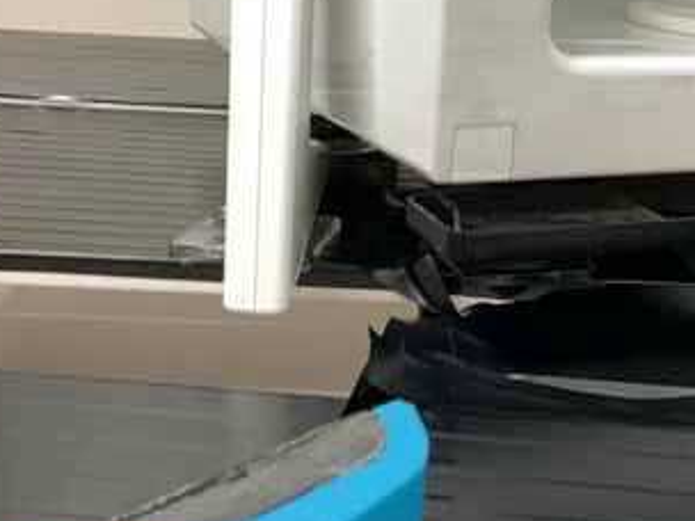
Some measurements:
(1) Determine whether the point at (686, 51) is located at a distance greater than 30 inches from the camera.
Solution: No
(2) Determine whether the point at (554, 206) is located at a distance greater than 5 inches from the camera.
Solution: Yes
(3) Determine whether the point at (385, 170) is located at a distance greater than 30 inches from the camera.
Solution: No
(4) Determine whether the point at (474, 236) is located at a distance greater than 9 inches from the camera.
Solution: Yes
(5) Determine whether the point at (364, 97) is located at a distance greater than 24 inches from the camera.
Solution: No
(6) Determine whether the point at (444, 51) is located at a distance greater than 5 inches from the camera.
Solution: Yes
